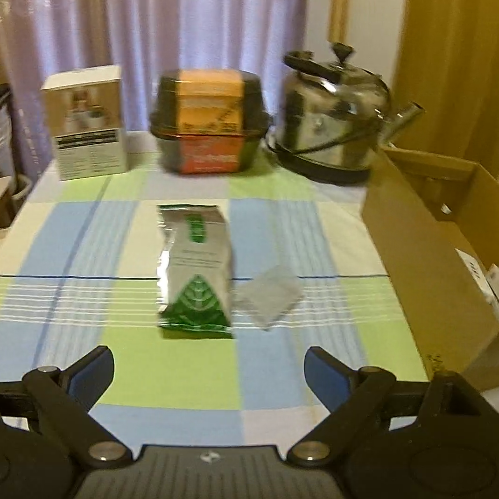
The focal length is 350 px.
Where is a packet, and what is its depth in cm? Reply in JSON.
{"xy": [194, 270], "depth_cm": 38.5}
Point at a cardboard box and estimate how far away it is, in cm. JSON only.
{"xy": [82, 100], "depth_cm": 49.7}
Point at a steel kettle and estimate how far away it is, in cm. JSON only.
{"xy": [334, 119], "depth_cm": 53.3}
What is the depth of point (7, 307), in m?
0.39
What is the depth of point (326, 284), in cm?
42.8
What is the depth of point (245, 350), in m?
0.36
